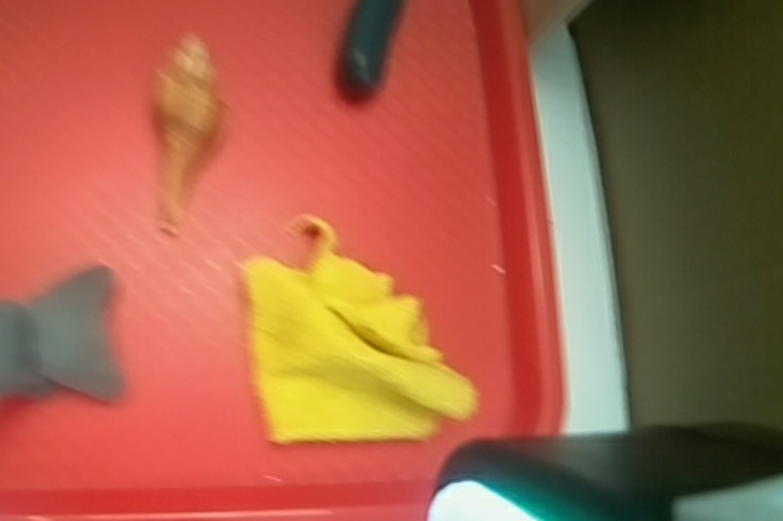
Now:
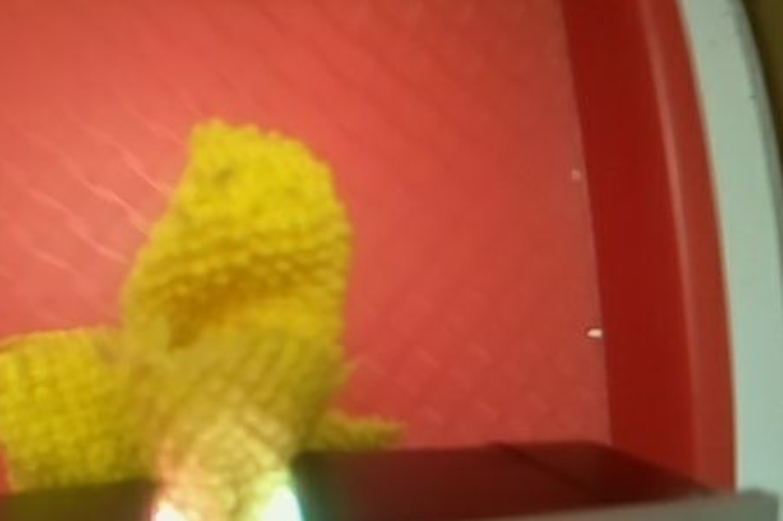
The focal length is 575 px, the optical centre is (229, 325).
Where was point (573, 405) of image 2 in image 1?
[475, 289]
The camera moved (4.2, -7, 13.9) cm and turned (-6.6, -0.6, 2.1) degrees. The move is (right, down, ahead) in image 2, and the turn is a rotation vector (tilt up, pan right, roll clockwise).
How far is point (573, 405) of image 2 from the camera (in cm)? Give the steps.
Same point in image 1: (475, 289)
Lens distortion: too large to triangulate
Depth: about 12.2 cm
